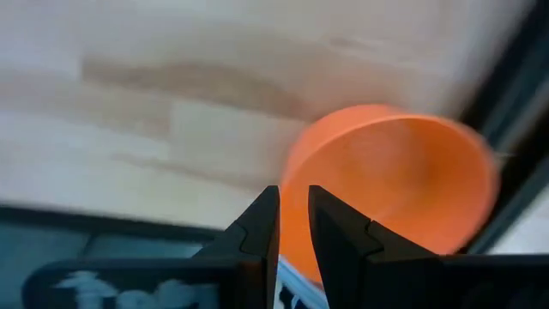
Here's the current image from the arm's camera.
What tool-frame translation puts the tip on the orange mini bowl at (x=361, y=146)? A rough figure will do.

right by 4 cm, up by 0 cm, forward by 6 cm

